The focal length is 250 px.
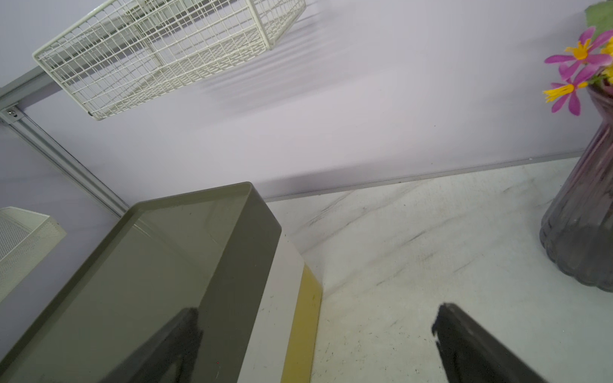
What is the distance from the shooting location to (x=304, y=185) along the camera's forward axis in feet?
1.900

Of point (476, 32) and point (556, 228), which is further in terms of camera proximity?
point (476, 32)

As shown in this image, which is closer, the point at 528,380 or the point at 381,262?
the point at 528,380

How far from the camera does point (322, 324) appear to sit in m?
0.370

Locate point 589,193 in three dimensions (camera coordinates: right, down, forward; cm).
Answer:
(27.2, 0.2, 23.4)

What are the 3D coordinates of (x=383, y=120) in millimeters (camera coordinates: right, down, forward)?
(135, -116, 431)

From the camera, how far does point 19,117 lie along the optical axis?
1.992 feet

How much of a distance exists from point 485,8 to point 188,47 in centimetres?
42.5

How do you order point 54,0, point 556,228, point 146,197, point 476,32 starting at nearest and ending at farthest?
point 556,228 < point 476,32 < point 54,0 < point 146,197

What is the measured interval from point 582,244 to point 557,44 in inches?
9.29

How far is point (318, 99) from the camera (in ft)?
1.414

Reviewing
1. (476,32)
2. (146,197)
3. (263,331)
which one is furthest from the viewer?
(146,197)

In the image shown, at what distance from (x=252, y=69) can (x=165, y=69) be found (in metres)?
0.136

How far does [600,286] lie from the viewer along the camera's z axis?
0.885ft

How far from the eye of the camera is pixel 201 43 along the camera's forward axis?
15.52 inches

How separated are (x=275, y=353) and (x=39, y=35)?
611mm

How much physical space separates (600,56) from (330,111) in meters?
0.326

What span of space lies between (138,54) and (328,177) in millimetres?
409

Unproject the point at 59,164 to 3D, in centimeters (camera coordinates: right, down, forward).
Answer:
(-64.0, -6.6, 67.9)

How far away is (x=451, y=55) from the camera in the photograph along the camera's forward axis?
0.340 m

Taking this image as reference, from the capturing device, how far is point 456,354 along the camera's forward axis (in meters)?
0.085

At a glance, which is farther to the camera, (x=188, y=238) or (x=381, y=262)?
(x=381, y=262)

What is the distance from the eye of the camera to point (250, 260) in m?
0.247
